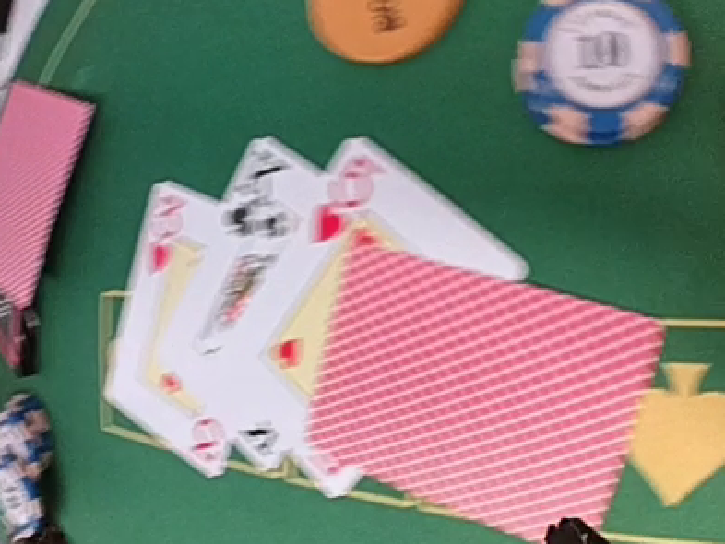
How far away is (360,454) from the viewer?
0.179m

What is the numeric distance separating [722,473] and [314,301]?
0.122 meters

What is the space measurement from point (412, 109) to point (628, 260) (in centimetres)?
7.1

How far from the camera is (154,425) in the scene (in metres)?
0.221

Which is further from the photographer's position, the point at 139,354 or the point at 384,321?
the point at 139,354

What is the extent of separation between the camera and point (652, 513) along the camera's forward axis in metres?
0.139

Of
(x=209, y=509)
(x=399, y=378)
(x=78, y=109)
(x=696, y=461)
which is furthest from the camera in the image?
(x=78, y=109)

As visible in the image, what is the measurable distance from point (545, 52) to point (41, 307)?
0.753 ft

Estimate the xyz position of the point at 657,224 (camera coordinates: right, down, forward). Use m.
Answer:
(0.071, -0.011, 0.141)

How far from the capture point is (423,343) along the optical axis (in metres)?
0.170

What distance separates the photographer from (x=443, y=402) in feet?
0.547

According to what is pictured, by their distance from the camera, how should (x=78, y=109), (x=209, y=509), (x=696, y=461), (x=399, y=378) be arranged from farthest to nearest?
(x=78, y=109) → (x=209, y=509) → (x=399, y=378) → (x=696, y=461)

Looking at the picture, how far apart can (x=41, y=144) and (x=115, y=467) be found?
5.60 inches

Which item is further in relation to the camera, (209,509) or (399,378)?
(209,509)

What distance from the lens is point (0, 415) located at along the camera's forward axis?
254mm

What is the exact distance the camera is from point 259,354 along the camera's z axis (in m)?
0.196

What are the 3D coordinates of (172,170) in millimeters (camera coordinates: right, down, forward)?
(-67, -36, 217)

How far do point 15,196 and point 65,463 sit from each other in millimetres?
123

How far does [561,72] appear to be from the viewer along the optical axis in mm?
146

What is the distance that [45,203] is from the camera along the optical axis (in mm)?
241

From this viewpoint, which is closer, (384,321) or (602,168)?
(602,168)

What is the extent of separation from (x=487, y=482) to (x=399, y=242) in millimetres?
69

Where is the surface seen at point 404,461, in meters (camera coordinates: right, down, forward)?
(0.012, 0.053, 0.172)
